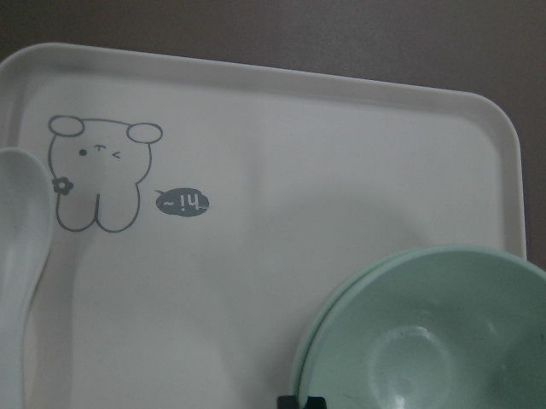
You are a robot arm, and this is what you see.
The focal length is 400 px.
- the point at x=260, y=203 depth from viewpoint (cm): 22.7
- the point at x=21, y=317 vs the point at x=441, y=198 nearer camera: point at x=21, y=317
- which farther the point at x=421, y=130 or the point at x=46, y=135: point at x=421, y=130
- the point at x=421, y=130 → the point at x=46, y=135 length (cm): 21.9
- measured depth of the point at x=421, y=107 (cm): 25.2
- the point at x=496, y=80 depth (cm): 26.7
